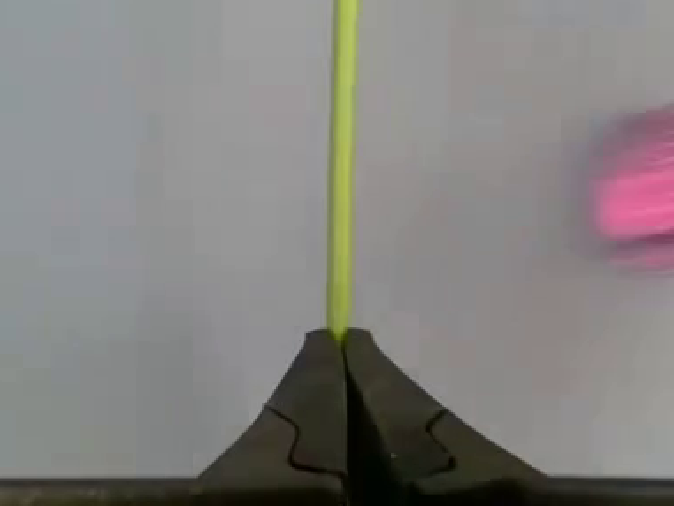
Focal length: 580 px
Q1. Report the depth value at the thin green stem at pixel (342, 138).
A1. 15.5 cm.

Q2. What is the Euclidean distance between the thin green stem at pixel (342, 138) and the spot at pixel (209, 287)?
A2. 5.3 cm.

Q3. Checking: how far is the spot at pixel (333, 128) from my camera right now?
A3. 15.5 cm.

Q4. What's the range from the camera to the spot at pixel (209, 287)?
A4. 14.4 cm.

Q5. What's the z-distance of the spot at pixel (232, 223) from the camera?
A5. 14.6 cm.

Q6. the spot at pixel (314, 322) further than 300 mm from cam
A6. No.

